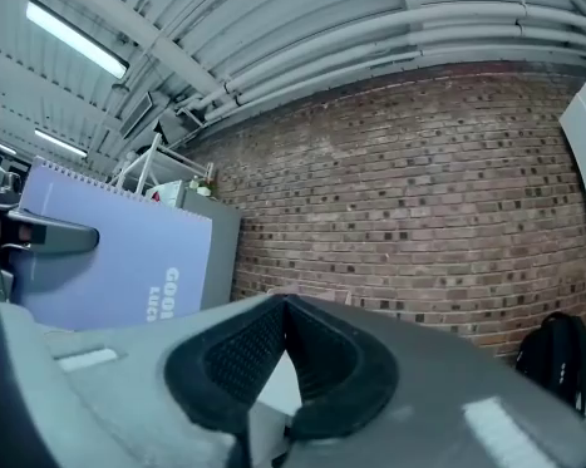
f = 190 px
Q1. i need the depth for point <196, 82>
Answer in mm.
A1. 1354 millimeters

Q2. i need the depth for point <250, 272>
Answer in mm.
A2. 1346 millimeters

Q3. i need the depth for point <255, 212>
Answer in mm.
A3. 1411 millimeters

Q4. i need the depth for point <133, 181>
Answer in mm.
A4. 1840 millimeters

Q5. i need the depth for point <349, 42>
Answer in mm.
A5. 932 millimeters

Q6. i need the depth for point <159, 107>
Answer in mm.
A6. 1562 millimeters

